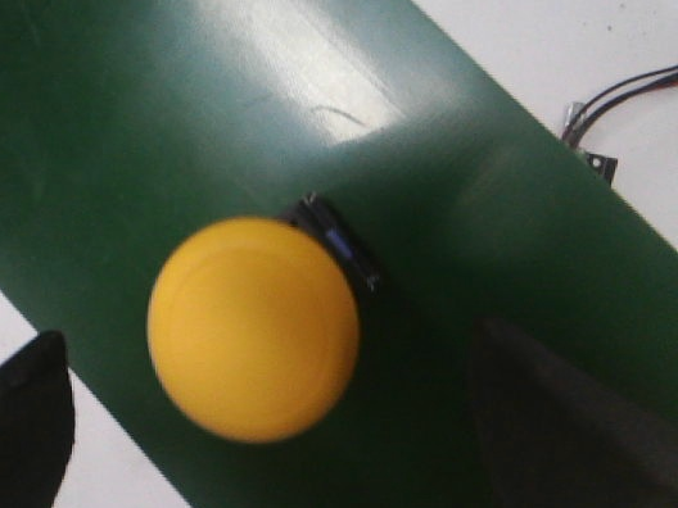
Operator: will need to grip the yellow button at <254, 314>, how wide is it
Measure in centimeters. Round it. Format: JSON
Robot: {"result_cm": 4}
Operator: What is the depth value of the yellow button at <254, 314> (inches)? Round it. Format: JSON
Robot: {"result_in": 5}
